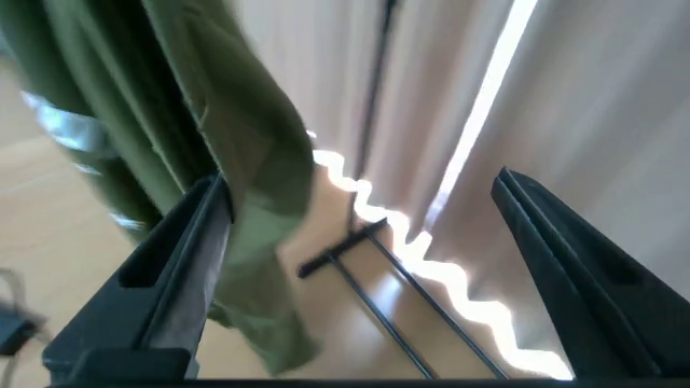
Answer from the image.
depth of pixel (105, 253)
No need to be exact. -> 45 in
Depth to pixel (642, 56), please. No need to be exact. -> 19 in
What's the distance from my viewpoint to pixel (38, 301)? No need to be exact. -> 41 in
